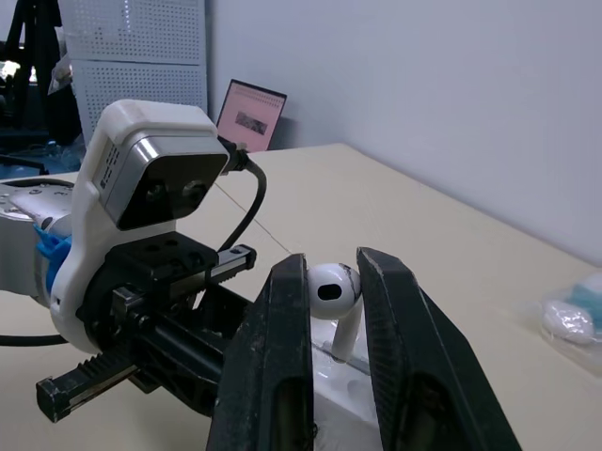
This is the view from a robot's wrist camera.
Input: the depth at the spot at (415, 282)? Use m.
Output: 0.075 metres.
Input: What's the camera's distance to the white earbud at (333, 292)? Use m.
Output: 0.091 metres.
Input: Which sits in front relative to the camera, the spot at (277, 234) or the open case at (342, 384)?
Output: The open case at (342, 384).
Input: What's the difference between how far the spot at (261, 91) is and how far the spot at (508, 236) is from the camera? Use m.
Output: 0.516 metres.
Input: Which object, the spot at (266, 109) or the spot at (555, 261), has more distance to the camera?
Output: The spot at (266, 109).
Input: Distance from camera to the spot at (112, 227): does it exceed 0.066 metres?
Output: Yes.
